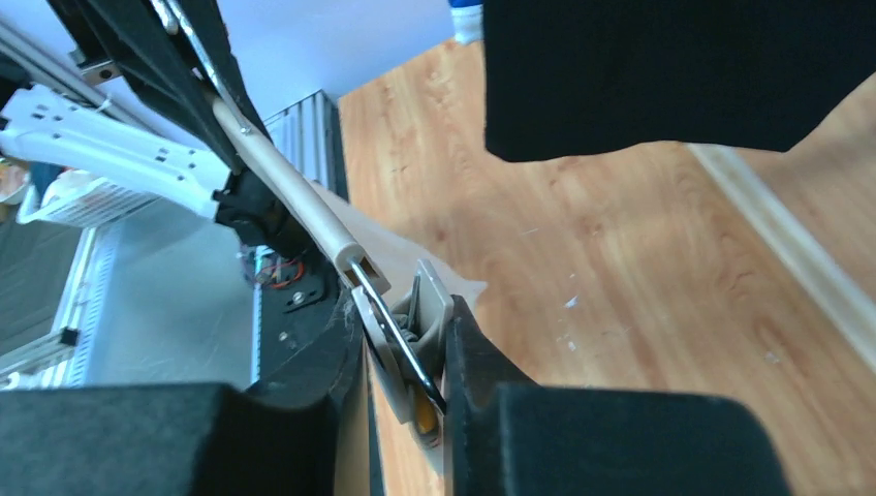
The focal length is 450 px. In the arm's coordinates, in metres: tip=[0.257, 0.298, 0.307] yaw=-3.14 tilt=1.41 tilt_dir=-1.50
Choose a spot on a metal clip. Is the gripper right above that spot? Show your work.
Metal clip: at (398, 333)
Where the gripper would land: (416, 303)
Error right in the image ≈ 0.010 m (measured in the arm's xy plane; from this camera angle, the point appears left of the landing spot)
Error up in the image ≈ -0.022 m
Image right, in the arm's axes = (cos(yaw), sin(yaw)) = (cos(-3.14), sin(-3.14)) = (-1.000, -0.002)
Image up, in the arm's axes = (-sin(yaw), cos(yaw)) = (0.002, -1.000)
Move = error right · image right + error up · image up = 0.010 · (-1.000, -0.002) + (-0.022) · (0.002, -1.000) = (-0.010, 0.022) m
New position = tip + move = (0.257, 0.298) + (-0.010, 0.022) = (0.247, 0.320) m
Distance to move = √((-0.010)² + 0.022²) = 0.024 m
Lined up (within 0.02 m)? 0.024 ≥ 0.02, so no
